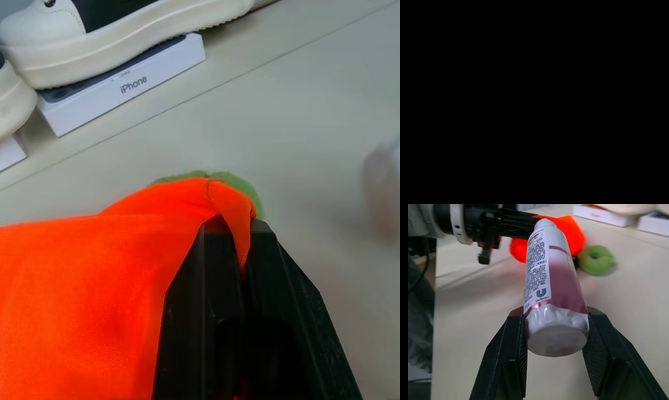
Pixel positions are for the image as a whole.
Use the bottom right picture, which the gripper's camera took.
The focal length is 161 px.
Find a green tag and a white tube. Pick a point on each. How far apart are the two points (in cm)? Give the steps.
Green tag: pixel (596, 259), depth: about 24.2 cm
White tube: pixel (552, 292), depth: about 7.7 cm
Offset in the image plane: about 10.1 cm
Depth offset = 24.2 - 7.7 = 16.5 cm
Straight-line distance = sqrt(offset in the image plane^2 + depth offset^2) = sqrt(10.1^2 + 16.5^2) = 19.3 cm
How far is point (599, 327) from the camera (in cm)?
6.8
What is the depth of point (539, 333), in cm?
7.0
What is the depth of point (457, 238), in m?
0.188
